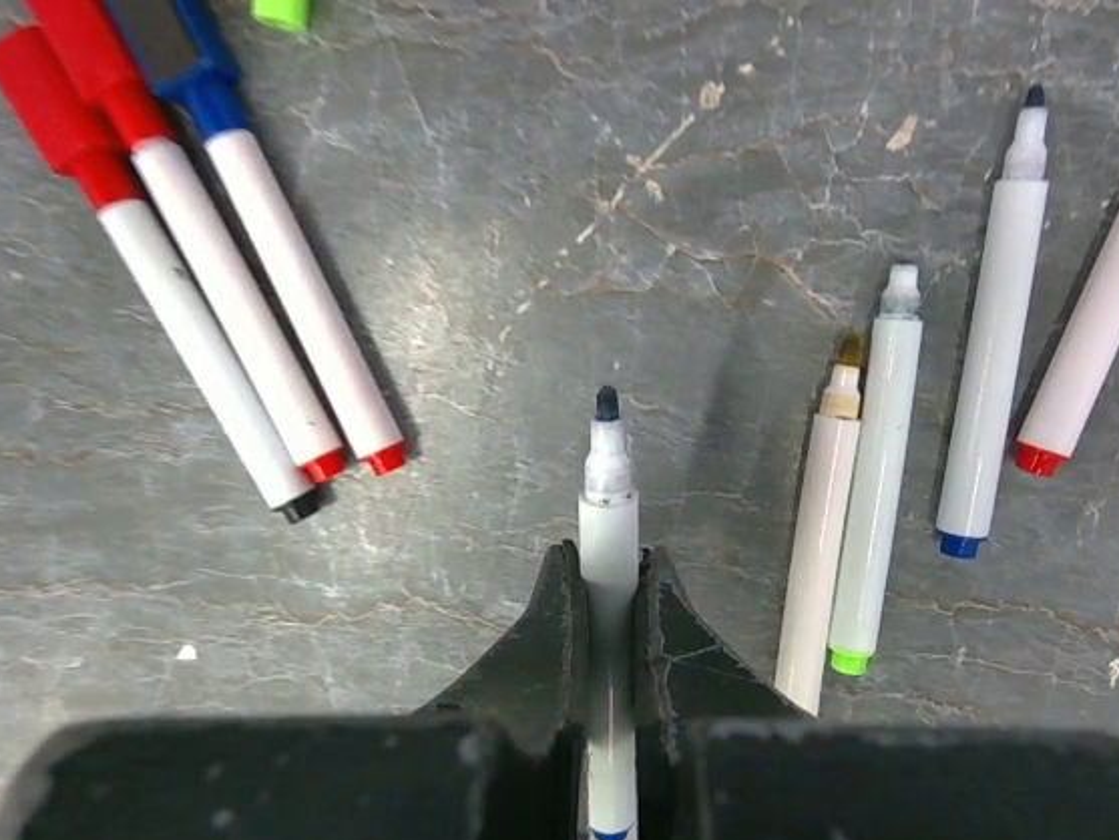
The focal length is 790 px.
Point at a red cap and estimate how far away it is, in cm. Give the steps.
Position in the image: (75, 141)
Edges: (35, 143), (85, 106)
Size in pixels = sqrt((85 - 35)**2 + (143 - 106)**2) = 62 px
Actual size ~ 1.2 cm
Depth = focal length * actual size / size in pixels = 790 * 1.2 / 62 = 15.3 cm
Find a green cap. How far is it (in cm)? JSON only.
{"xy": [852, 664], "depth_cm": 16.1}
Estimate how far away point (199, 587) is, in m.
0.179
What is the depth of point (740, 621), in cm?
16.9
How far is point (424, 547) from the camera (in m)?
0.172
